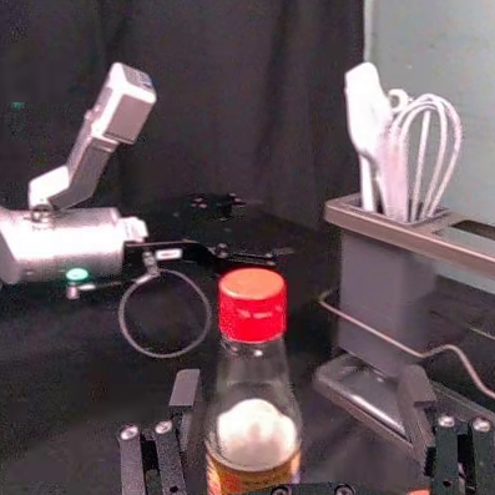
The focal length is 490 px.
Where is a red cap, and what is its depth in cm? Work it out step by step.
Position in the image: (251, 292)
Endpoints: (252, 268), (252, 342)
Span in the image = 342 − 268 = 74 px
Real span ≈ 3.4 cm
Depth = focal length × real span ÷ span in the image = 490 × 3.4 ÷ 74 = 22.5 cm
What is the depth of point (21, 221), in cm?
36.5
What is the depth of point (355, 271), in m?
0.364
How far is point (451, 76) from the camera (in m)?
0.852
